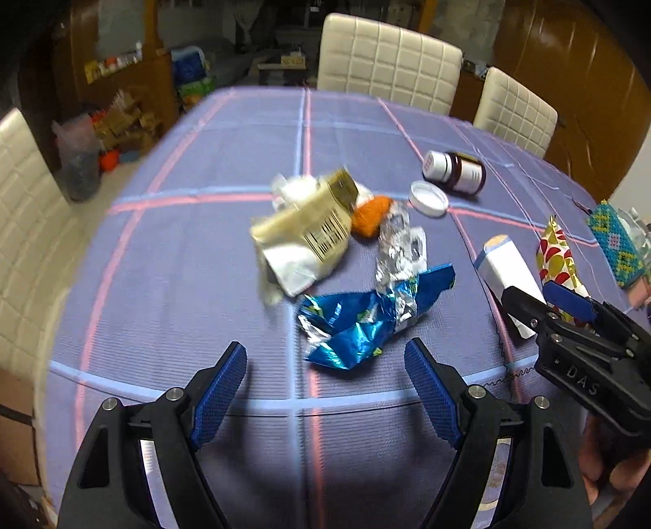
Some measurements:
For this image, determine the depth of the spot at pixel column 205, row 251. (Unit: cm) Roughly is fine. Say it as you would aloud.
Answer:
sixteen centimetres
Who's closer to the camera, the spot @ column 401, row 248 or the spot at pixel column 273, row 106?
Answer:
the spot @ column 401, row 248
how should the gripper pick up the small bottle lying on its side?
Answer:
close the fingers gently across its body and keep a steady grip so it doesn't roll away.
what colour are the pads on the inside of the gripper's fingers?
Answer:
dark blue
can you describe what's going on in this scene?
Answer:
a black gripper is reaching over a table covered with a checked cloth, where crumpled wrappers, a small bottle and other bits are scattered about. pale padded chairs stand around the table, and another black gripper and someone's hand are visible on the right. the room behind looks fairly cluttered.
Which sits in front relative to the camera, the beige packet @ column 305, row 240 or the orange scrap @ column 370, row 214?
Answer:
the beige packet
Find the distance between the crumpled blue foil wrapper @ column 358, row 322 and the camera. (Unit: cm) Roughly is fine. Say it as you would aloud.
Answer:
twelve centimetres
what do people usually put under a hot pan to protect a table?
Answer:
a trivet or heat mat
